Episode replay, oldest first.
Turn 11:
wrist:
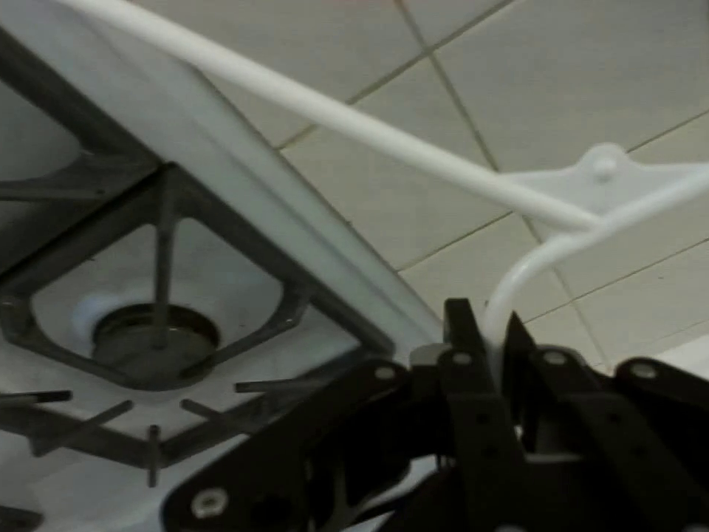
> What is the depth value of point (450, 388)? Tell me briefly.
Close to 0.112 m.
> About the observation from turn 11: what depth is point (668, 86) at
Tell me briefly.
Its depth is about 0.253 m.
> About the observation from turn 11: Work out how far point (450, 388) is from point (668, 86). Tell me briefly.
Roughly 0.222 m in a straight line.
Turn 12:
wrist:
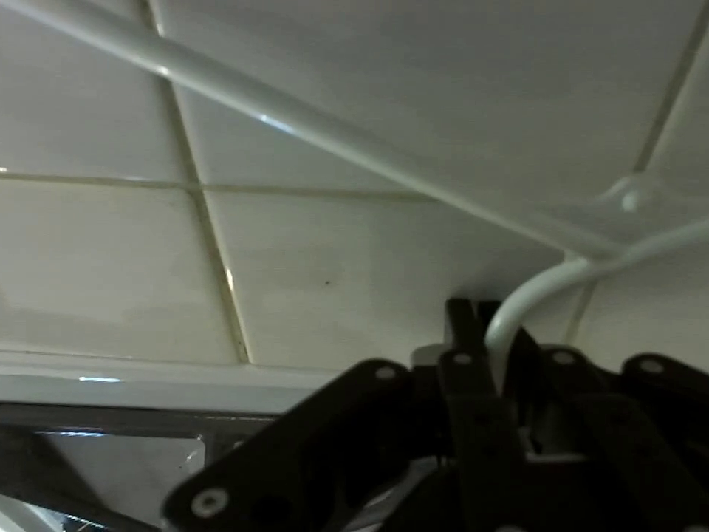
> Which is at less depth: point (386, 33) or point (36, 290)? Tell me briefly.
Point (386, 33), by the look of it.
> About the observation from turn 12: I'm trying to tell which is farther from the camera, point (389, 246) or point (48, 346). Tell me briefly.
Point (48, 346) is farther.
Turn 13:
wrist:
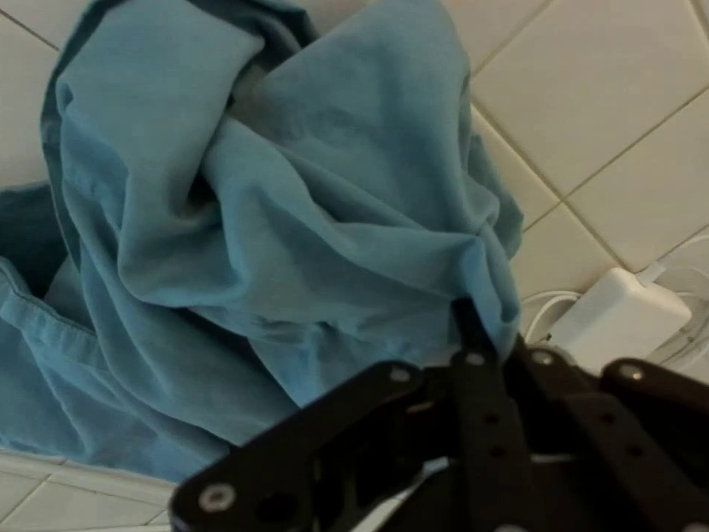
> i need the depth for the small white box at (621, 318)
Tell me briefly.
Estimated at 0.391 m.
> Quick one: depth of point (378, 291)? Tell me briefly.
0.169 m or so.
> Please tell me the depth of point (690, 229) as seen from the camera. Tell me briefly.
Approximately 0.388 m.
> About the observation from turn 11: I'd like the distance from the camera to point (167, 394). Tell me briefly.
0.407 m or so.
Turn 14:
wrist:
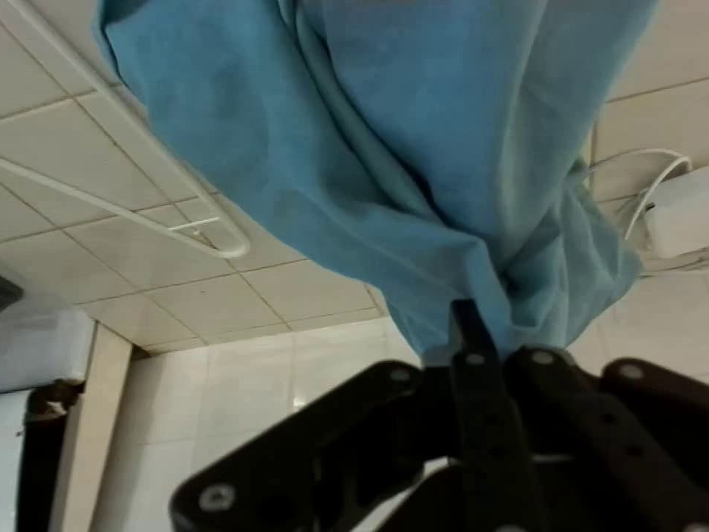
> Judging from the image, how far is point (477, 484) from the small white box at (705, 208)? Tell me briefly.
I get 0.433 m.
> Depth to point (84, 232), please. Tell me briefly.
Roughly 0.496 m from the viewpoint.
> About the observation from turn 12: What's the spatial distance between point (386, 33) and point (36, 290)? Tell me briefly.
My estimate is 0.142 m.
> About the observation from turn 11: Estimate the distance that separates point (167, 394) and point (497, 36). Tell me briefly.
0.330 m
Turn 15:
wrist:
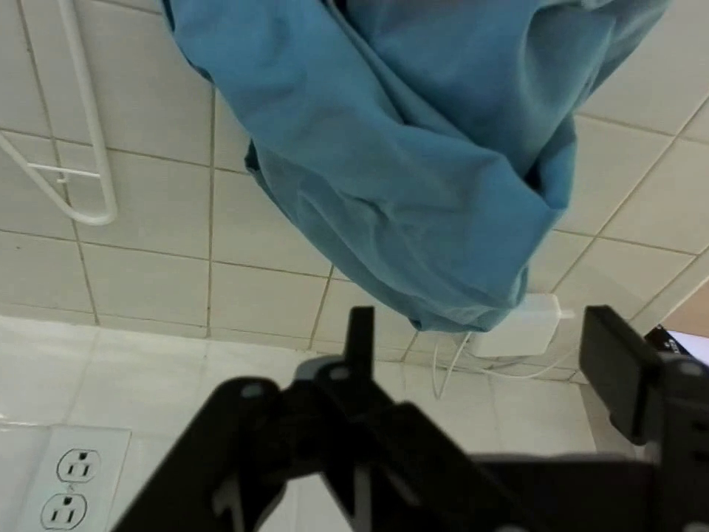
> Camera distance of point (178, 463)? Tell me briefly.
It's about 0.094 m away.
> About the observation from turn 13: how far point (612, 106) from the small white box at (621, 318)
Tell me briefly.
About 0.161 m apart.
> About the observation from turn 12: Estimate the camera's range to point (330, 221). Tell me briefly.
Approximately 0.148 m.
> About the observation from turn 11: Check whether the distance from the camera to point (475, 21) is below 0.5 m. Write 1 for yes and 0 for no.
1
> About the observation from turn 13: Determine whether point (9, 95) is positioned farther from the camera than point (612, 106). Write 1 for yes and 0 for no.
0
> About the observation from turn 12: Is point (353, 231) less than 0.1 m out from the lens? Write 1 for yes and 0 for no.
0
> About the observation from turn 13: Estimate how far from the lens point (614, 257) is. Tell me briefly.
Close to 0.394 m.
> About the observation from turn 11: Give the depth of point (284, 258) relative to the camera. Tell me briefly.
About 0.316 m.
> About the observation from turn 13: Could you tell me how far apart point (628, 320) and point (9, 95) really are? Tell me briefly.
It's about 0.403 m.
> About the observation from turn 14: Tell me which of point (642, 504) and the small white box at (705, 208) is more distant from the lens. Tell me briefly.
My answer is the small white box at (705, 208).
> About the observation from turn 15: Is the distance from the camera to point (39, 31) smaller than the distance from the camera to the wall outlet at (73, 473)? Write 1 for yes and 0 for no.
1
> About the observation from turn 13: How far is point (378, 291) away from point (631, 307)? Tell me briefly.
They're about 0.290 m apart.
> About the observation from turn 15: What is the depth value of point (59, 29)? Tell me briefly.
Point (59, 29) sits about 0.345 m away.
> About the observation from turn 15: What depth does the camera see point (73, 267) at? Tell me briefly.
The depth is 0.520 m.
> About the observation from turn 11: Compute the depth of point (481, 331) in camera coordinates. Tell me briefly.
0.149 m.
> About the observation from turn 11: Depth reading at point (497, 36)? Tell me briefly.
It's 0.225 m away.
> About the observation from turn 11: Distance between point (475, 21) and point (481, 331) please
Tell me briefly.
It's about 0.138 m.
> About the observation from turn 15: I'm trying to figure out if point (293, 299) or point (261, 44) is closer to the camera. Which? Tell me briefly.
Point (261, 44), it seems.
